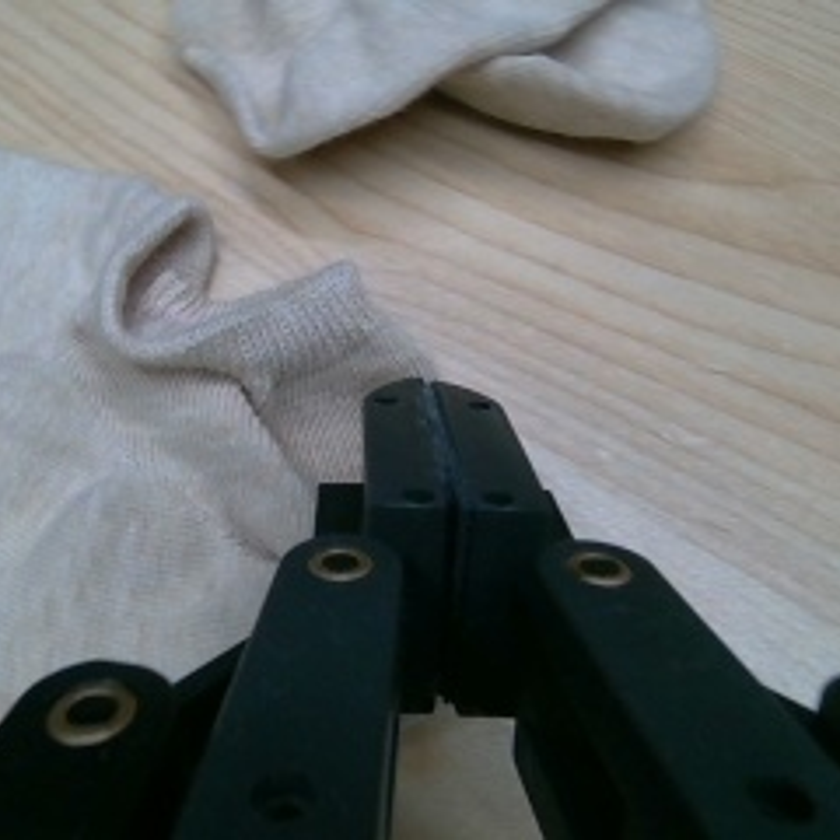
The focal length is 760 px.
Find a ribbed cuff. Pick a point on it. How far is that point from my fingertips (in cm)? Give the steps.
Where the fingertips would meet: at (423, 464), depth ≈ 11.2 cm
Ribbed cuff: at (323, 306), depth ≈ 10.2 cm
Forward = object depth - fingertip depth = 10.2 - 11.2 = -1.0 cm
Right of the fingertips ≈ -1.4 cm
Down from the fingertips ≈ -2.2 cm
Straight-line distance = sqrt(forward^2 + right^2 + down^2) = sqrt((-1.0)^2 + (-1.4)^2 + (-2.2)^2) = 2.8 cm
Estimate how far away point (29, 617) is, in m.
0.086
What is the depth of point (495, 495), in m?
0.076
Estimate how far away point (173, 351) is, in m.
0.099
